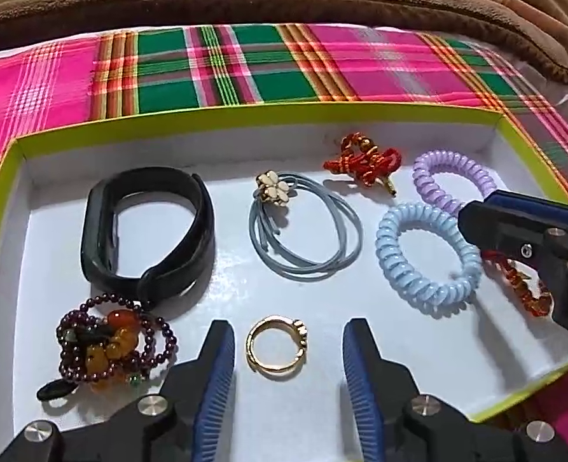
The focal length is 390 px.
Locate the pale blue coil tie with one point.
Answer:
[427, 256]

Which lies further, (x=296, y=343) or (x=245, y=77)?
(x=245, y=77)

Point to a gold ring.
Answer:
(275, 352)

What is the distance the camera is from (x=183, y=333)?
0.455ft

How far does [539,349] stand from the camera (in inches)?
6.04

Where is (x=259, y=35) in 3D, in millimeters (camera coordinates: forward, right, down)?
(284, -19, -156)

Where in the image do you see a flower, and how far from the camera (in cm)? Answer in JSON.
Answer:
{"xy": [306, 231], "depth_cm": 17.5}

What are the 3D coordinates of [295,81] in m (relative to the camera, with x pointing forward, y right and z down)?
(0.250, 0.008, -0.100)

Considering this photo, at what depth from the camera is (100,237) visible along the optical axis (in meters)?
0.139

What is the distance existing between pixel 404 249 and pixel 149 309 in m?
0.116

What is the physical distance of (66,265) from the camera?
14.8 cm

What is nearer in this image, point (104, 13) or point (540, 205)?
point (540, 205)

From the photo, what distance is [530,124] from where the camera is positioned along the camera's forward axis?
276 mm

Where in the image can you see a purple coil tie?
(452, 174)

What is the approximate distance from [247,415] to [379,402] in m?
0.059

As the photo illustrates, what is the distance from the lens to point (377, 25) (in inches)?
16.99

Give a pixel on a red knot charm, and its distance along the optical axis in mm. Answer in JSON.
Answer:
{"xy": [363, 161], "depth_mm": 190}

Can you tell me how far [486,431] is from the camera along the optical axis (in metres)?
0.071

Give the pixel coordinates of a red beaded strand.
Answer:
[522, 282]

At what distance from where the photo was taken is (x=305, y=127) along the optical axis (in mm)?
190

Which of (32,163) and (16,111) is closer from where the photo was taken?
(32,163)

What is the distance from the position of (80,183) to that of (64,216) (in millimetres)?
18

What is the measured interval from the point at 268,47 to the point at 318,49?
4.0cm
